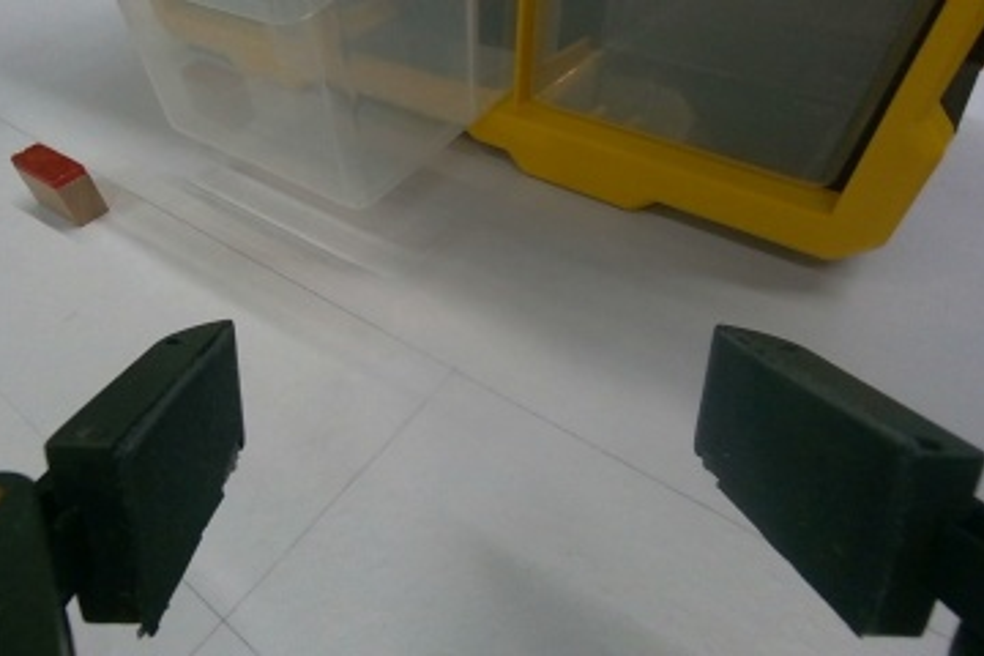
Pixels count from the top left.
Checking: how far is the block at <64, 187> from my camera right now, in centimetres? Number only.
=> 23.9
What's the overall length of the block at <64, 187>, in centimetres? Number only.
=> 4.0
